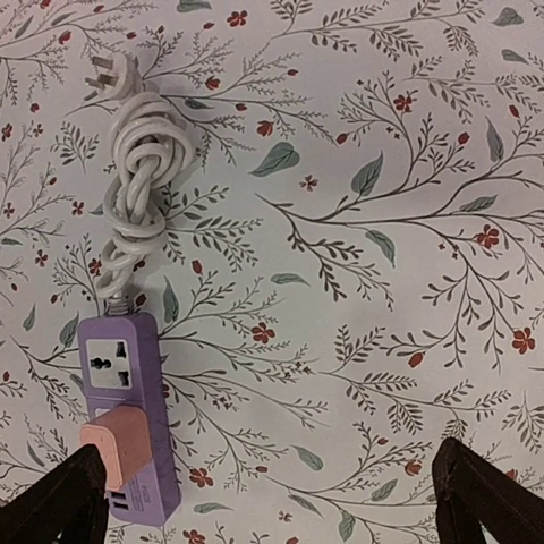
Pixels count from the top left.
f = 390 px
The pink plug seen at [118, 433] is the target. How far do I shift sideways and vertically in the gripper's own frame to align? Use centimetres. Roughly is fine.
8 centimetres to the left, 8 centimetres down

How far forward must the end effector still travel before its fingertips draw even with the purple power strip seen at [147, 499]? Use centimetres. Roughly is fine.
about 8 centimetres

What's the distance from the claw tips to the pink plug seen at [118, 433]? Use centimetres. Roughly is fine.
about 14 centimetres

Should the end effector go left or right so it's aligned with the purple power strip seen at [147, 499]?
left

